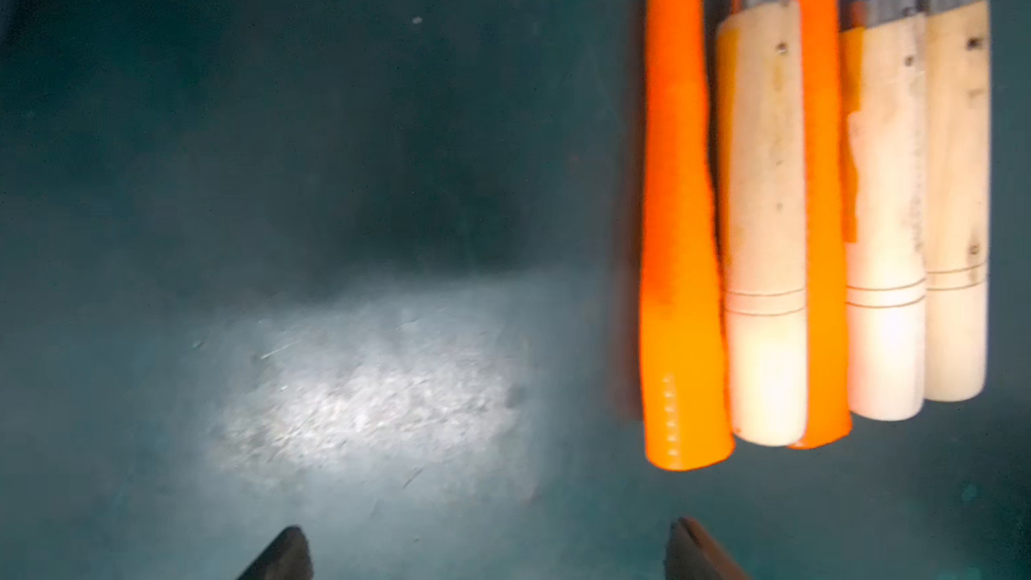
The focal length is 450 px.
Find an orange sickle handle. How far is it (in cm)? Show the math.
Location: (680, 320)
Edge pixels: (643, 227), (714, 222)
Apparent span = sqrt((714 - 643)^2 + (227 - 222)^2) = 71 px
Real span ≈ 2.2 cm
Distance from the camera = focal length * real span / apparent span = 450 * 2.2 / 71 = 13.9 cm
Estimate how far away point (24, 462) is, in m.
0.149
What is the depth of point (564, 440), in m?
0.178
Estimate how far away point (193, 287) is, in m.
0.142
